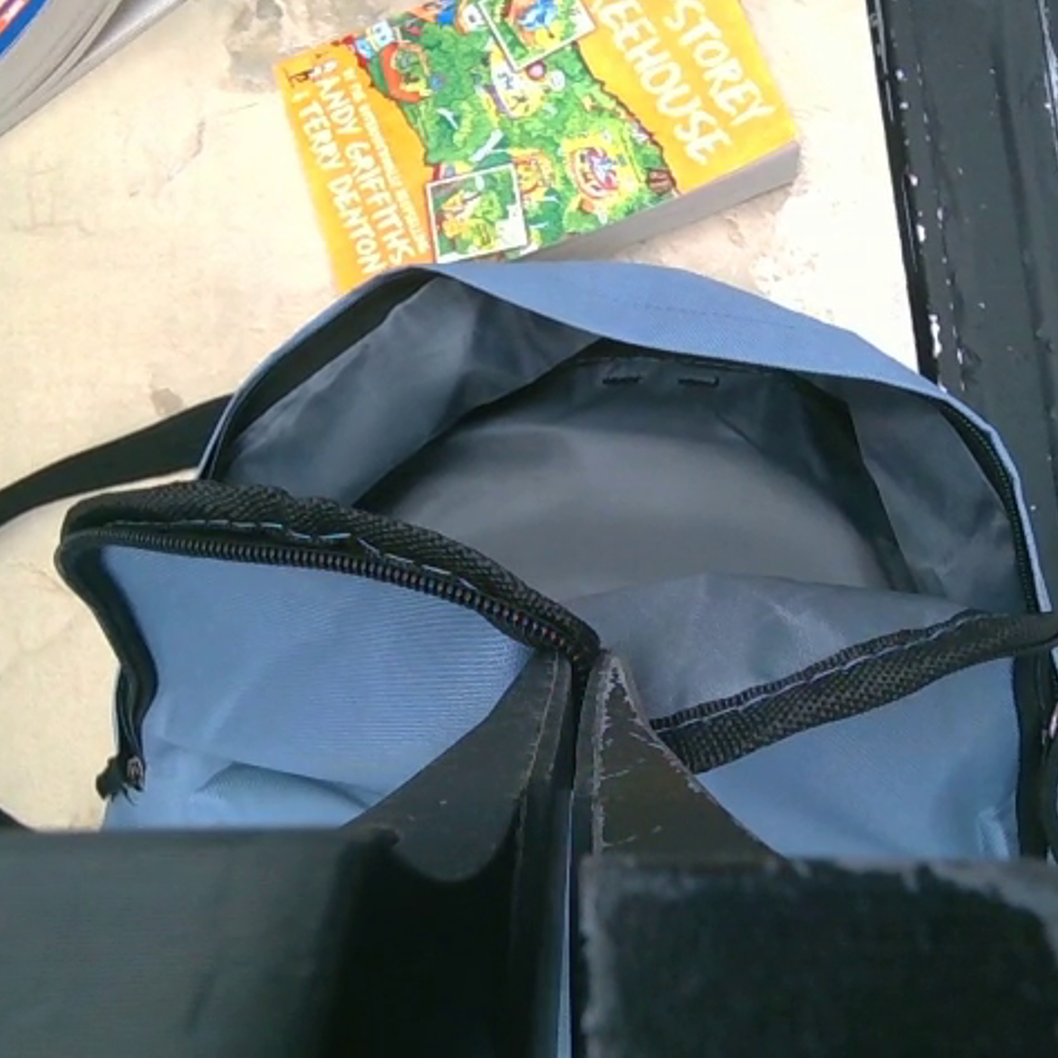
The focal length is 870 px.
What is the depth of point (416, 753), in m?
0.160
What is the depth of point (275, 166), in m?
0.399
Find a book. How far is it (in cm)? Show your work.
Location: (498, 121)
Opposite edges: (308, 187), (760, 55)
Size in the image = √((760 - 308)² + (187 - 55)²) = 471 px
Real size ≈ 19.7 cm
Depth = focal length × real size / size in the image = 870 × 19.7 / 471 = 36.4 cm
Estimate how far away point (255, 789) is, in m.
0.187
